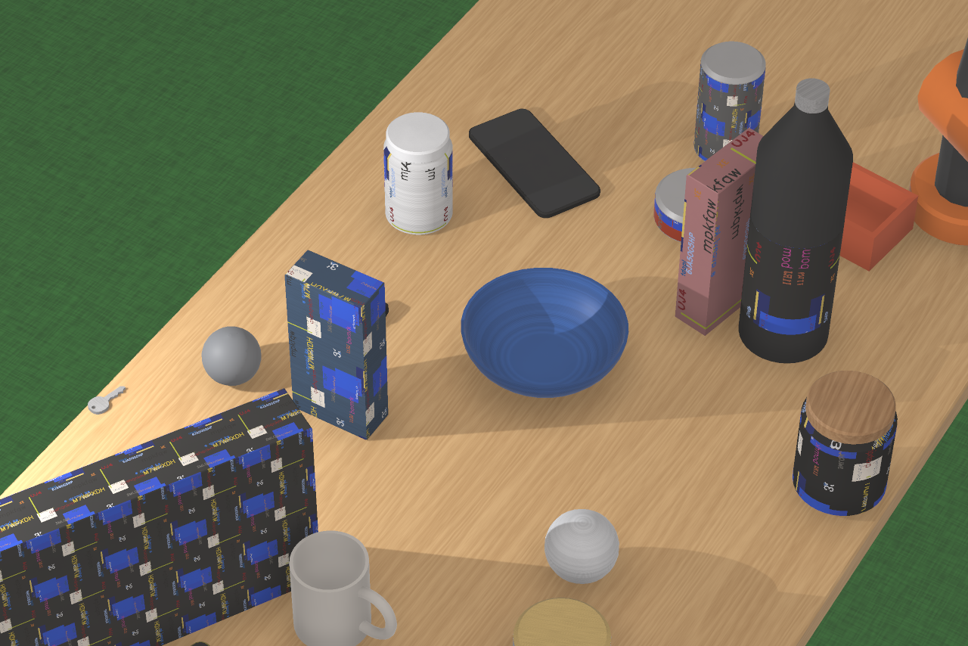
What's the as-the-crow-flies distance from the can at <727, 95> to point <671, 309>, in centimeters? Answer in JSON. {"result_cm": 23}
Tell me which of point <91, 570> and the jar at <418, 173> sits nearer to the lens. Answer in JSON. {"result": "point <91, 570>"}
What's the camera depth reading for the can at <727, 95>, in centimeters? Answer in JSON. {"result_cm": 273}
am i right that point <595, 35> is further from camera than point <310, 582>
Answer in JSON. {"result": true}
